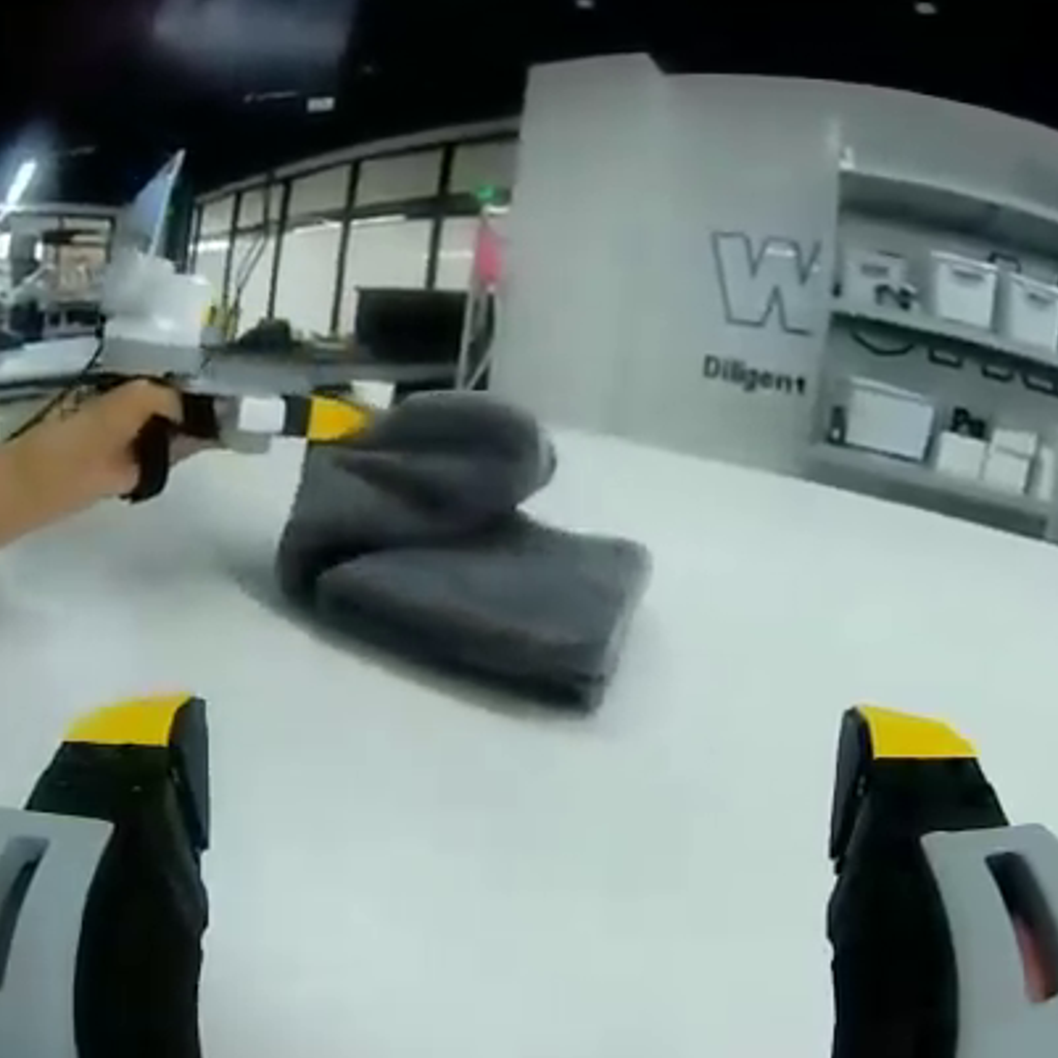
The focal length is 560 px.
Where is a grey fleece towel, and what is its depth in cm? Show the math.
Location: (407, 550)
Endpoints: (301, 481), (642, 585)
Apparent size = √((642 - 301)² + (585 - 481)²) = 357 px
Real size ≈ 22.4 cm
Distance from the camera = focal length × real size / apparent size = 560 × 22.4 / 357 = 35.1 cm
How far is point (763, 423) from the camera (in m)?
2.51
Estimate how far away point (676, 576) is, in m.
0.47
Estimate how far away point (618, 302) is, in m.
2.71
